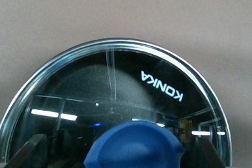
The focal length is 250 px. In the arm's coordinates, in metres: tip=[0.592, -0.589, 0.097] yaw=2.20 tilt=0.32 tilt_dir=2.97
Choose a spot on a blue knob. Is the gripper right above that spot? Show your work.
Blue knob: at (135, 164)
Spot straight below the gripper: (121, 151)
Error right in the image ≈ 0.006 m
Error up in the image ≈ -0.004 m
Image right, in the arm's axes = (cos(yaw), sin(yaw)) = (cos(2.20), sin(2.20)) = (-0.589, 0.808)
Image up, in the arm's axes = (-sin(yaw), cos(yaw)) = (-0.808, -0.589)
Move = error right × image right + error up × image up = 0.006 × (-0.589, 0.808) + (-0.004) × (-0.808, -0.589) = (0.000, 0.007) m
New position = tip + move = (0.592, -0.589) + (0.000, 0.007) = (0.592, -0.582) m
Length of the move = √(0.000² + 0.007²) = 0.007 m
Lined up (within 0.02 m)? 0.007 < 0.02, so yes
